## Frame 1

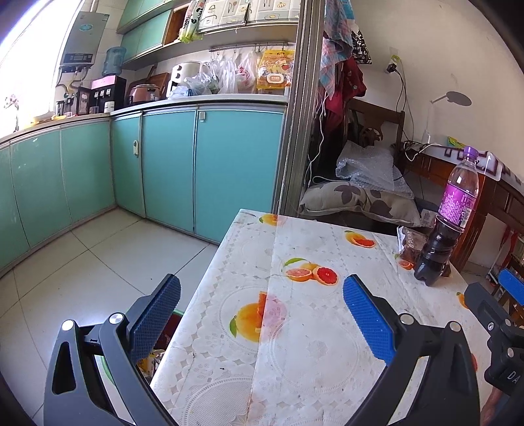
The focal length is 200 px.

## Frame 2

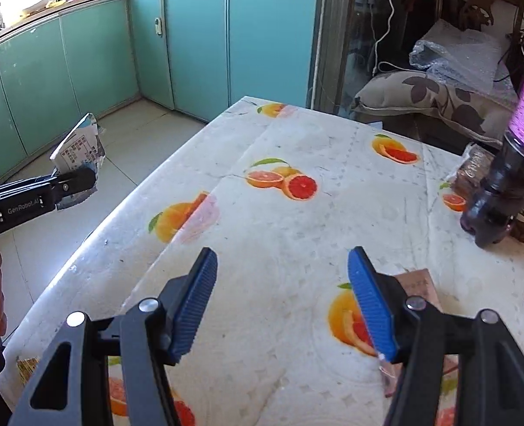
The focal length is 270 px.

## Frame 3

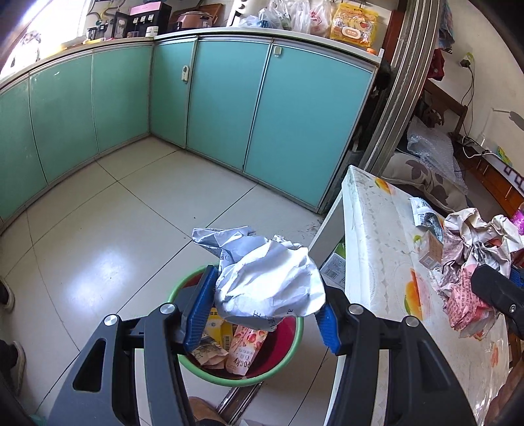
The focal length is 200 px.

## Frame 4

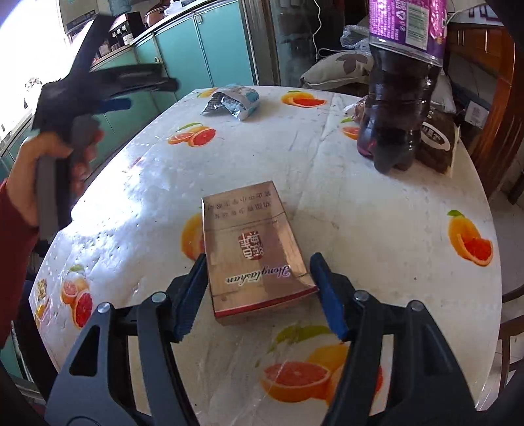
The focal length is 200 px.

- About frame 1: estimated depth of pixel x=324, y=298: 23.1 cm
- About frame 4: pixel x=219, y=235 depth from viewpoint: 12.1 cm
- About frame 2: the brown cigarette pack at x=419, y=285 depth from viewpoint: 16.9 cm
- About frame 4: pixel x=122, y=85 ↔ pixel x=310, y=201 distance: 19.1 cm
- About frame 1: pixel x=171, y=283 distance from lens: 9.5 cm
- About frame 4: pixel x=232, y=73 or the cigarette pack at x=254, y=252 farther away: pixel x=232, y=73
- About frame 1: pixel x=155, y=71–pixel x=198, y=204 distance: 148.9 cm
